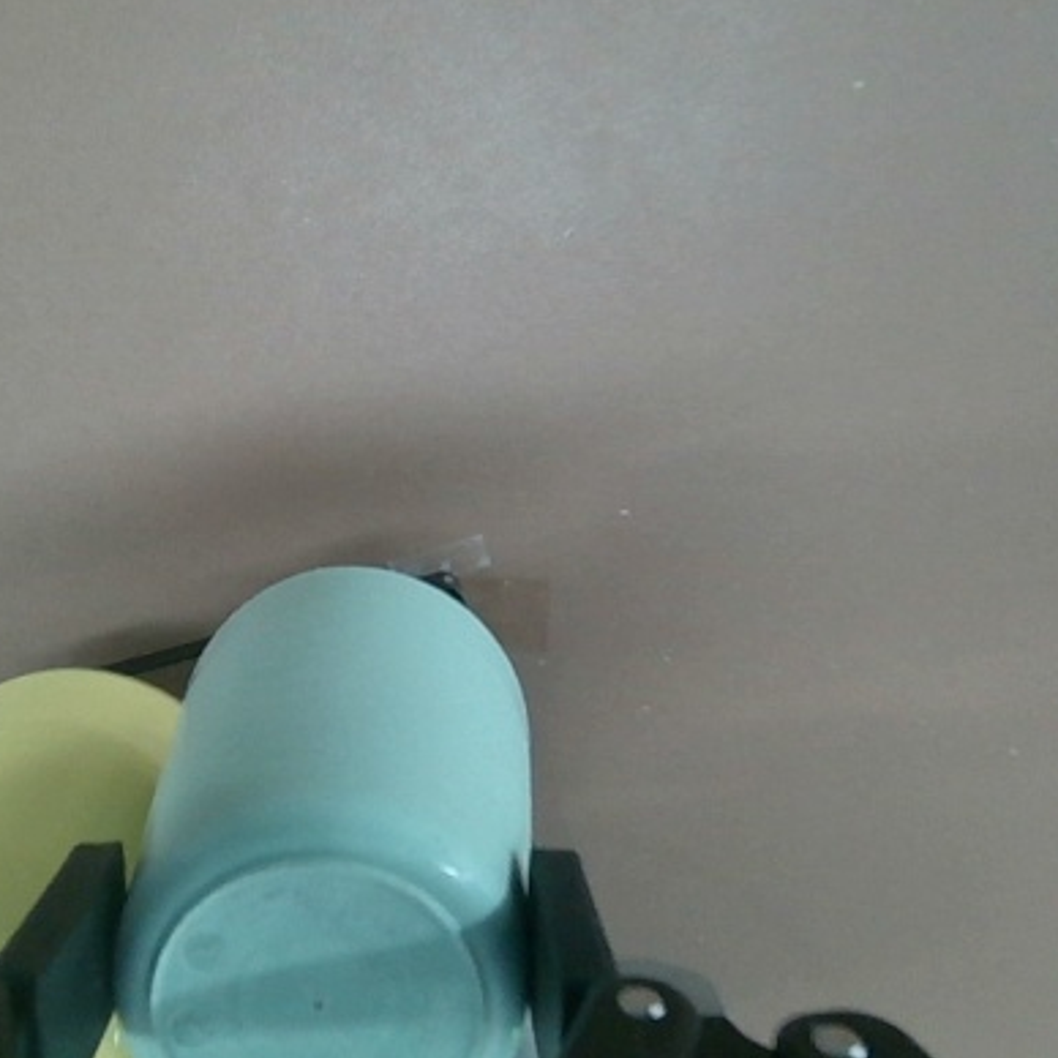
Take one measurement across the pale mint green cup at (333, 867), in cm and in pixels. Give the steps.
Actual span ~ 5.3 cm
Opposite edges: (140, 867), (527, 867)
Span in pixels = 527 - 140 = 387 px
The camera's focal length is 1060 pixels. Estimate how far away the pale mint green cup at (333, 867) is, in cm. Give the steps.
Depth = focal length * actual span / span in pixels = 1060 * 5.3 / 387 = 14.5 cm
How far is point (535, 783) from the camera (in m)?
0.334
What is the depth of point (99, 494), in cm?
31.3
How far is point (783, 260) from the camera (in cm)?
30.5
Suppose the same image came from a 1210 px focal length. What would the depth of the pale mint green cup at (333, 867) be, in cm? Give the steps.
Depth = focal length * actual span / span in pixels = 1210 * 5.3 / 387 = 16.6 cm
